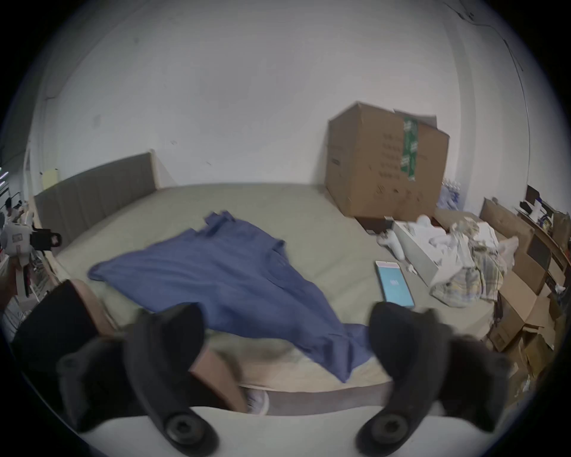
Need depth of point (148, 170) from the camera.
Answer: Looks like 112.2 centimetres.
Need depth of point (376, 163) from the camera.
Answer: Looks like 61.7 centimetres.
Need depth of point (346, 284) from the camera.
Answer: Looks like 37.5 centimetres.
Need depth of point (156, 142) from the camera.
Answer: Looks like 111.9 centimetres.
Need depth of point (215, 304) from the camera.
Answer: Looks like 30.3 centimetres.
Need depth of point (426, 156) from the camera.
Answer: Looks like 56.3 centimetres.
